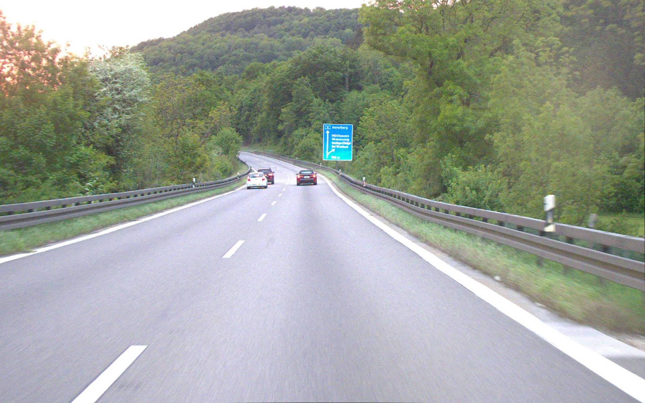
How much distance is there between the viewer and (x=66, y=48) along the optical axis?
5458 cm

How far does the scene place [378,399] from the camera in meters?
8.22

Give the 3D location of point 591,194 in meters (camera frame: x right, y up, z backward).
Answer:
(10.60, 0.12, -44.95)

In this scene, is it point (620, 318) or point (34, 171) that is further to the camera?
point (34, 171)

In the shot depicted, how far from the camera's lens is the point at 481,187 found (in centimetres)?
6446

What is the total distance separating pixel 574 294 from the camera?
1387cm

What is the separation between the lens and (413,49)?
7986 cm

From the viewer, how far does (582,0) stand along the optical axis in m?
41.8

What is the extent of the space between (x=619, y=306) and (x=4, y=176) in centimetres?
4061

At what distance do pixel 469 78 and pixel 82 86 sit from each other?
101 ft

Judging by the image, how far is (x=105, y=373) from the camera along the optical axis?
9.10 m

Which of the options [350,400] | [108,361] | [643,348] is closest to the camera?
[350,400]

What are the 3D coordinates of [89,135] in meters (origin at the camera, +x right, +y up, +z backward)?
(-10.59, 2.83, -52.73)

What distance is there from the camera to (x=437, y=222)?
103 ft

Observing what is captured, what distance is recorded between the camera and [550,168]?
46.2 m

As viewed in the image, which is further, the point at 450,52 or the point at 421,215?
the point at 450,52

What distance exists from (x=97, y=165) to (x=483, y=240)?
3417 centimetres

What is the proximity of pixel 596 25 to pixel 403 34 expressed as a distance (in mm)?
39017

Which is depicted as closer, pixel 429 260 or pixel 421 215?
pixel 429 260

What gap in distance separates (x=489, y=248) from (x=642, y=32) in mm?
20895

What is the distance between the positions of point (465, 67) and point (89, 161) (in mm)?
31174

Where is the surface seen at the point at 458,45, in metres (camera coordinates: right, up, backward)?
(9.12, 9.97, -76.14)

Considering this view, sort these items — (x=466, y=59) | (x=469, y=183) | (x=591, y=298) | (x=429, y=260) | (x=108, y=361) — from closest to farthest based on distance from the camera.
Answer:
(x=108, y=361), (x=591, y=298), (x=429, y=260), (x=469, y=183), (x=466, y=59)
